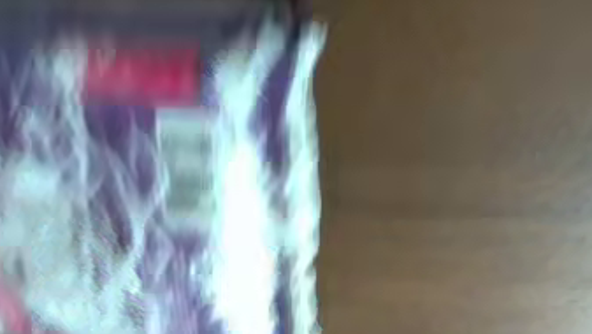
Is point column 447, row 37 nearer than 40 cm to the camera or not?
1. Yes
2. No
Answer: 1. Yes
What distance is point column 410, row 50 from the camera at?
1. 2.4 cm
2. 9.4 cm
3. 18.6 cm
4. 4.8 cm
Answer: 3. 18.6 cm
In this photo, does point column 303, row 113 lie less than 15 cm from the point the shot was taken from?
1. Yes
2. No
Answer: 2. No
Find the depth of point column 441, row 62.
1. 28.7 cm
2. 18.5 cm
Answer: 2. 18.5 cm
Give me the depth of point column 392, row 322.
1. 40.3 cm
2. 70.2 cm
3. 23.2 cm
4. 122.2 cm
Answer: 3. 23.2 cm
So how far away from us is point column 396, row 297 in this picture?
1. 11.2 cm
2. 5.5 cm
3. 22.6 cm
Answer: 3. 22.6 cm
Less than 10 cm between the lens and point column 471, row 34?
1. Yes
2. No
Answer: 2. No
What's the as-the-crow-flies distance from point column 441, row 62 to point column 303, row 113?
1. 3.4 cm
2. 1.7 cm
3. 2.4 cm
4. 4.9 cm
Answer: 4. 4.9 cm
